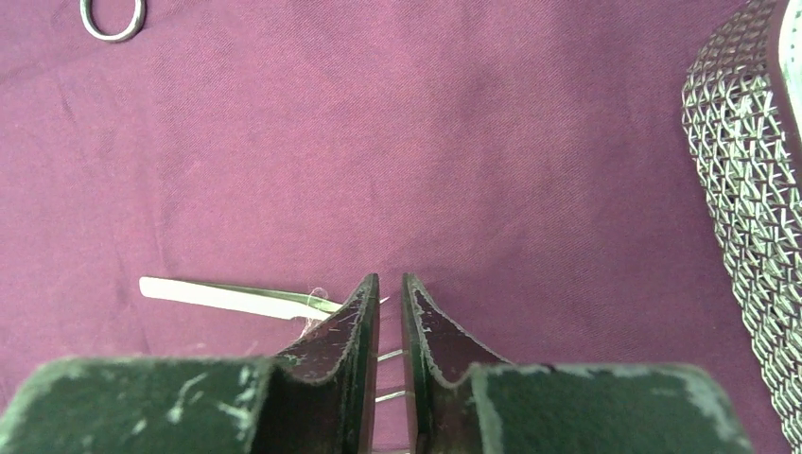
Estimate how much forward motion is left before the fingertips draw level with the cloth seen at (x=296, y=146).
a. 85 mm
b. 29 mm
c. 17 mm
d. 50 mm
d. 50 mm
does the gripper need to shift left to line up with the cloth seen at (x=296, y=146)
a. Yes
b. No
a. Yes
